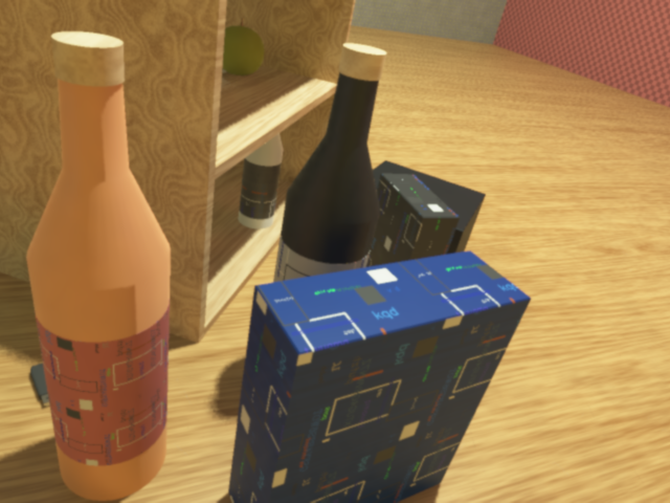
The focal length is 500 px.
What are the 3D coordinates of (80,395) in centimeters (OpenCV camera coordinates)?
(-15.2, 8.6, 29.2)

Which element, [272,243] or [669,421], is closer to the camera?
[669,421]

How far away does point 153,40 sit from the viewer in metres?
0.36

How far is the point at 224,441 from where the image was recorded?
0.41 metres

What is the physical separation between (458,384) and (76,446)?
0.25m

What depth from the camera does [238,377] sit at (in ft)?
1.53

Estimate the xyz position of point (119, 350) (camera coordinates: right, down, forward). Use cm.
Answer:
(-12.3, 5.7, 28.1)

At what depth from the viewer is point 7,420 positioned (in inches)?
15.10

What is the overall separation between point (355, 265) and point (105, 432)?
0.689ft

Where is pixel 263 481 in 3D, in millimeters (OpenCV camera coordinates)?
(-43, 138, 299)

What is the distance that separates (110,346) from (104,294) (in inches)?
1.43

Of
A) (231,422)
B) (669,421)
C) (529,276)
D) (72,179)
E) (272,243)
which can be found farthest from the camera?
(529,276)

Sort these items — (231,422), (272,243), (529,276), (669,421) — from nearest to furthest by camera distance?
(231,422) → (669,421) → (272,243) → (529,276)

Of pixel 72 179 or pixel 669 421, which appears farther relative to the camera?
pixel 669 421

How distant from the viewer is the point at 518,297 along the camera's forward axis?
0.31m

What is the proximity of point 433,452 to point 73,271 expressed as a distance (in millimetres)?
277

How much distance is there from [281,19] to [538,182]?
2.210 feet

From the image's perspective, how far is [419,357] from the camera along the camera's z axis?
0.29 metres

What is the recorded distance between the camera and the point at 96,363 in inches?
11.00

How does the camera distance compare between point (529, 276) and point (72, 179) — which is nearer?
point (72, 179)

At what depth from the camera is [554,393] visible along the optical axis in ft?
1.76

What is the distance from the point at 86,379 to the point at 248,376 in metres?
0.09

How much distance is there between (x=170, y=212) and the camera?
1.411 ft
